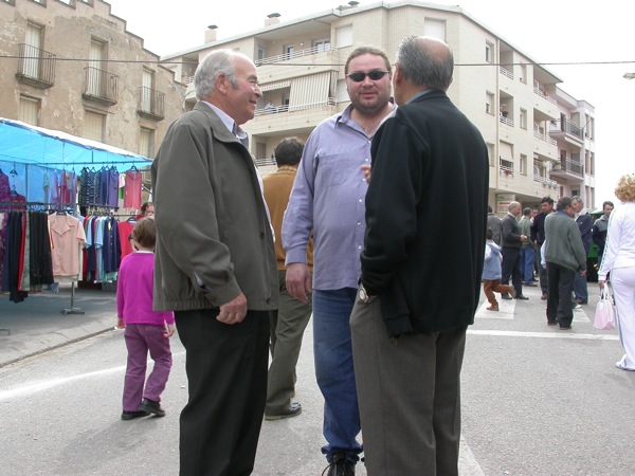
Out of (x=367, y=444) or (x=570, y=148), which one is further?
(x=570, y=148)

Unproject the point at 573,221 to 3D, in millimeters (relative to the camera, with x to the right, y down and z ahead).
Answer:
(3785, -243, 9242)

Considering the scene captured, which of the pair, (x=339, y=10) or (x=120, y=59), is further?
(x=339, y=10)

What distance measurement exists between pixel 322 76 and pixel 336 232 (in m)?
33.7

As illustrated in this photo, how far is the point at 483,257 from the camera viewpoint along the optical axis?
259 cm

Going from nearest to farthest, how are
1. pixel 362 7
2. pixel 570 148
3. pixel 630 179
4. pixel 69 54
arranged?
pixel 630 179 < pixel 69 54 < pixel 362 7 < pixel 570 148

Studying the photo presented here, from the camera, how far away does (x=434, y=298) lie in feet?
7.48

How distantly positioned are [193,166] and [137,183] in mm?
11483

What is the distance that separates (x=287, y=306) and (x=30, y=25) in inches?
926

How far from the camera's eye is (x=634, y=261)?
20.4 ft

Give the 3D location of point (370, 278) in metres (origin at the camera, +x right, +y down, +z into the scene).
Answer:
(0.20, 0.15, 2.29)

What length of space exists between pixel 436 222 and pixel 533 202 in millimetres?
45337

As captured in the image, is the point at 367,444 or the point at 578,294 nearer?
the point at 367,444

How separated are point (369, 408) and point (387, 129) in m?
1.06

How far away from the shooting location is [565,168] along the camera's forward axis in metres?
50.7

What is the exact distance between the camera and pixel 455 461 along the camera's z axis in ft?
8.33

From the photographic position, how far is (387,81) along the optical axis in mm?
3314

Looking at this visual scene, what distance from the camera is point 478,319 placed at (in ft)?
32.1

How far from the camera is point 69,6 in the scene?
24938mm

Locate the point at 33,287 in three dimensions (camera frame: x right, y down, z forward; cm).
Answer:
(-436, 76, 958)

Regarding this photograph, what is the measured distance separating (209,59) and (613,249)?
5056 mm

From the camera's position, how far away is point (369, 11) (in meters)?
34.8

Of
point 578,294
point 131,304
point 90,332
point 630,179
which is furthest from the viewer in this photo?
point 578,294
